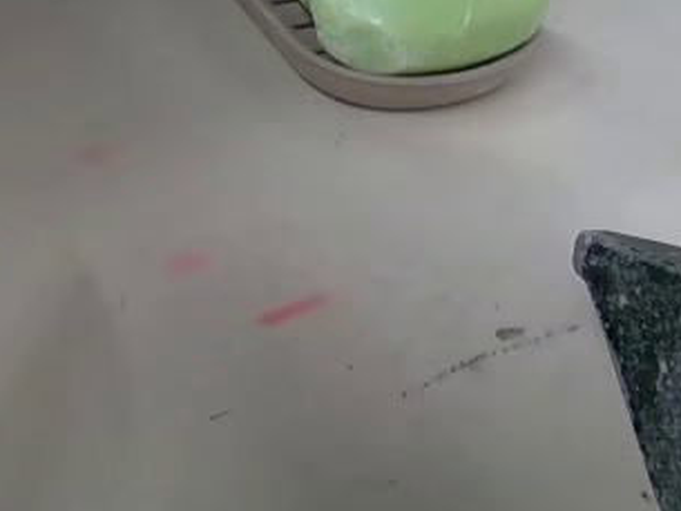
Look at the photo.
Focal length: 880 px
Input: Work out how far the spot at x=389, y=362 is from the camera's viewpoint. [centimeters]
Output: 12.3 cm
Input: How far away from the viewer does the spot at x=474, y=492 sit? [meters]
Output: 0.106 m
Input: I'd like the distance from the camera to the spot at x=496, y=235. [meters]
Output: 0.144 m
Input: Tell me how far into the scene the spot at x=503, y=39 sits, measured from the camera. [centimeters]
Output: 17.2 cm
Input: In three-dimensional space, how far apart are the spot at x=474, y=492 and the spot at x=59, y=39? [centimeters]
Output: 13.6 cm
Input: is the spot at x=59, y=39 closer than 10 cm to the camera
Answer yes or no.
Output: No
